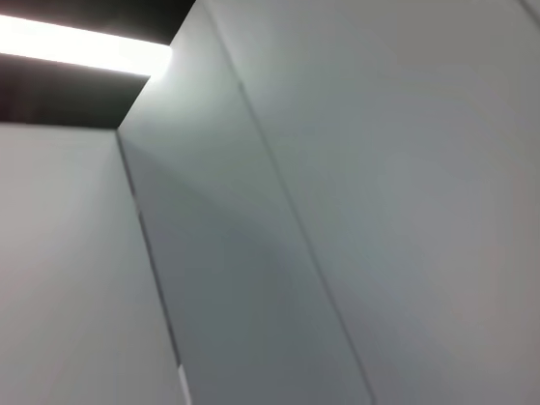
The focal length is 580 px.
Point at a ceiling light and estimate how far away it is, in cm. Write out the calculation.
Position in the image: (62, 43)
Edge pixels: (62, 62), (68, 27)
Apparent span = sqrt((68 - 62)**2 + (62 - 27)**2) = 36 px
Real span ~ 8.2 cm
Depth = focal length * real span / apparent span = 580 * 8.2 / 36 = 132.1 cm
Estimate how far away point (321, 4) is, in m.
0.797
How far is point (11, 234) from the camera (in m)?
0.992
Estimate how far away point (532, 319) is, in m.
0.547
